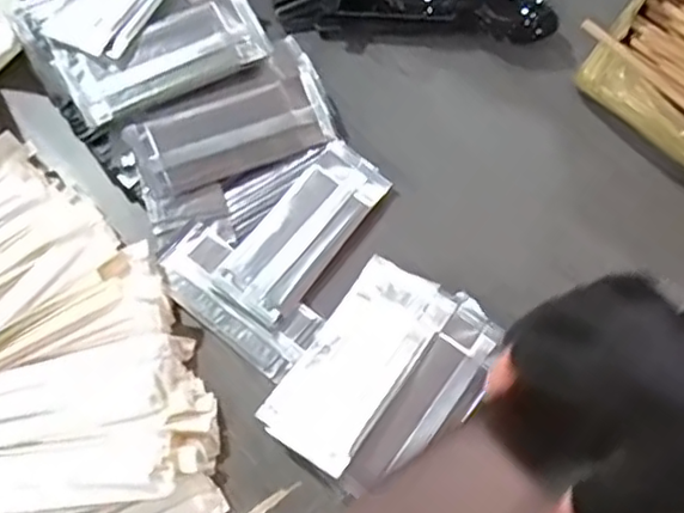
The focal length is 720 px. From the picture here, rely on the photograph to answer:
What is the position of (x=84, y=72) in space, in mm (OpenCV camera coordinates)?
(-156, -112, 452)

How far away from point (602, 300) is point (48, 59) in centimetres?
35.8

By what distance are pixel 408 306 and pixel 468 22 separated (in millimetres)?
218

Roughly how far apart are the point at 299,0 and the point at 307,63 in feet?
0.247

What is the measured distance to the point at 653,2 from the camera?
1.559 ft

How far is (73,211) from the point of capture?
438 mm

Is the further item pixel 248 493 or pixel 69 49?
pixel 69 49

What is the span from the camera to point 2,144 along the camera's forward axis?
18.27 inches

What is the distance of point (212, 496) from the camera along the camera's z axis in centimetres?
38.4

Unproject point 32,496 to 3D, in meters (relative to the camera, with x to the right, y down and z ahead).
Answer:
(-0.158, 0.123, 0.374)

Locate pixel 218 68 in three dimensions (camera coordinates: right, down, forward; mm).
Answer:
(-78, -119, 465)

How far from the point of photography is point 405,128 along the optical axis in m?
0.490

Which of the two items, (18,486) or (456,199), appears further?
(456,199)

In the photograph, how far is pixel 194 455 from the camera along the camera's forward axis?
382 millimetres

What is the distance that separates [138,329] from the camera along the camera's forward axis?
0.404 meters

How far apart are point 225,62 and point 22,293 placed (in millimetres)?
185

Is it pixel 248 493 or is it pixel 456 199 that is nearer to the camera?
pixel 248 493

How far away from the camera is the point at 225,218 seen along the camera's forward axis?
45.7cm

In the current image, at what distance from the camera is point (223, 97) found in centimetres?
47.6

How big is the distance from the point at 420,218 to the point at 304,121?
0.099 m

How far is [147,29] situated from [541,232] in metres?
0.276
